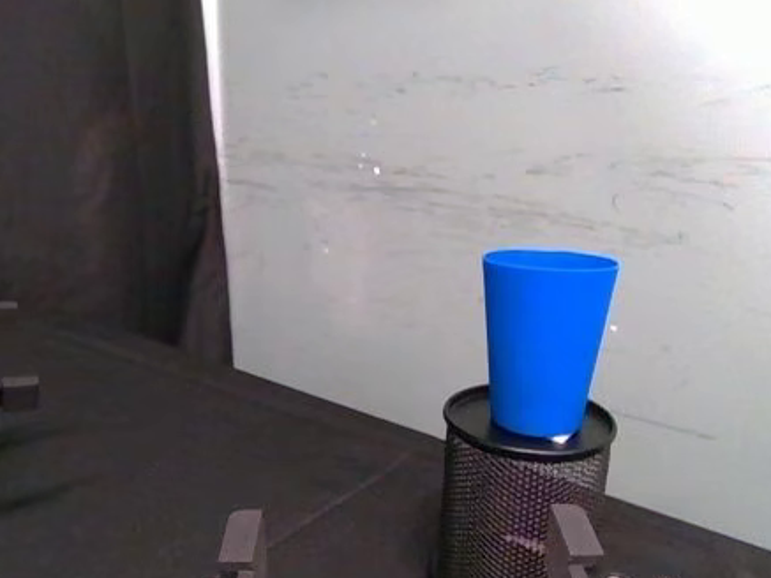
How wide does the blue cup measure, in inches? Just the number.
2.0
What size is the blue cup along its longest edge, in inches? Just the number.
3.7
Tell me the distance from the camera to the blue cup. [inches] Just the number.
11.9
